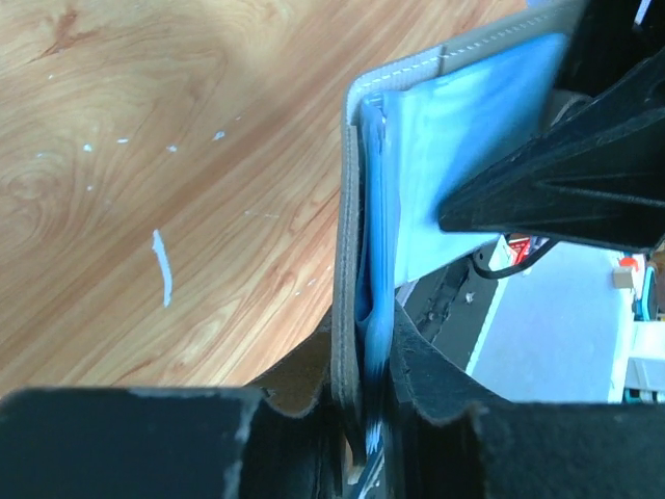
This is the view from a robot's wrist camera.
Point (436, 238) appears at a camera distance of 16.7 cm.
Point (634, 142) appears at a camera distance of 13.1 cm.
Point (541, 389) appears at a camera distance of 48.2 cm.
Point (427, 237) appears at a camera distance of 16.3 cm.
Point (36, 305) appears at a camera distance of 17.2 cm.
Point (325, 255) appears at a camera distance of 27.2 cm.
